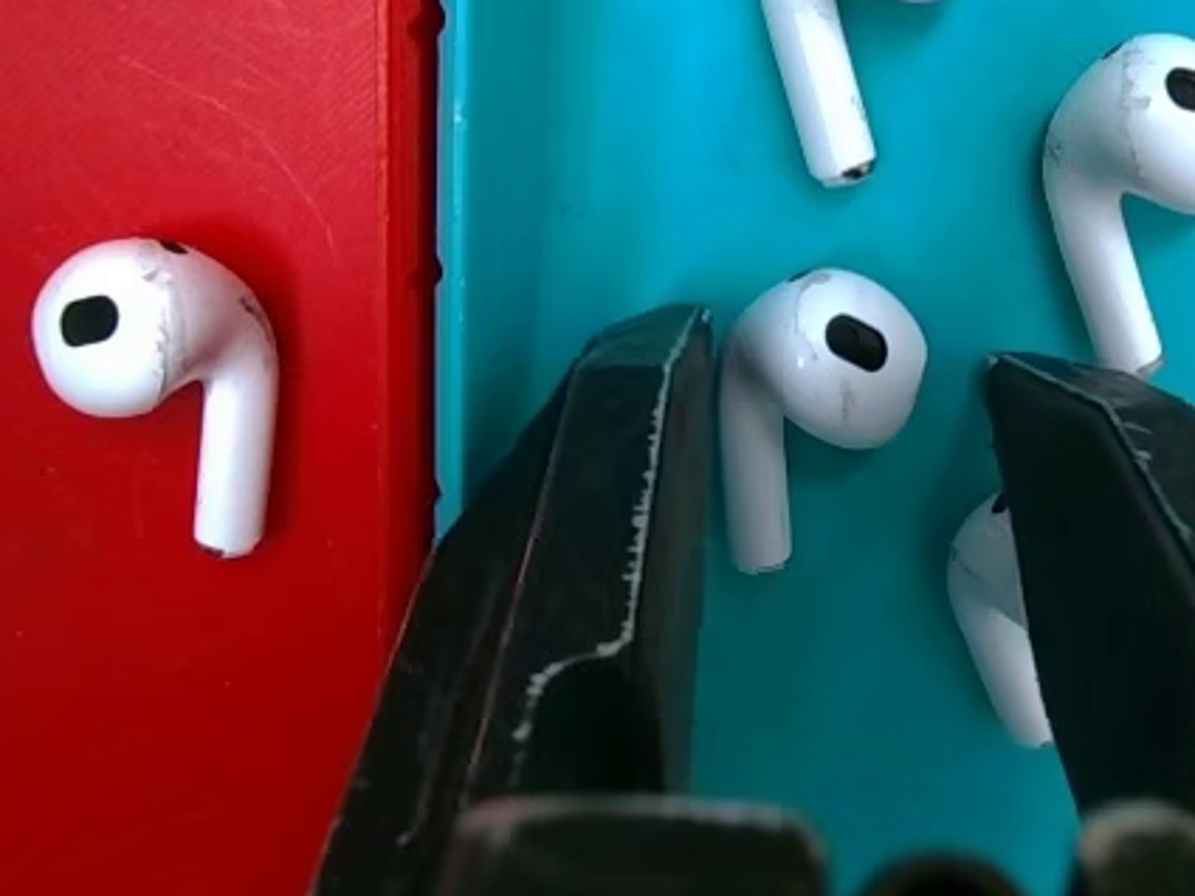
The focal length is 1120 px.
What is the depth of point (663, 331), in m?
0.095
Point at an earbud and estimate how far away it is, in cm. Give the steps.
Pixel: (142, 319)
Edges: (72, 257), (269, 462)
Apparent size = sqrt((269 - 72)^2 + (462 - 257)^2) = 284 px
Physical size: about 2.3 cm
Depth = focal length * physical size / apparent size = 1120 * 2.3 / 284 = 9.1 cm
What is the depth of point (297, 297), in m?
0.098
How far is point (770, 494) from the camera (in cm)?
10.2
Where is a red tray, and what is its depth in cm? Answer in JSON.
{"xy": [147, 71], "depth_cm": 9.3}
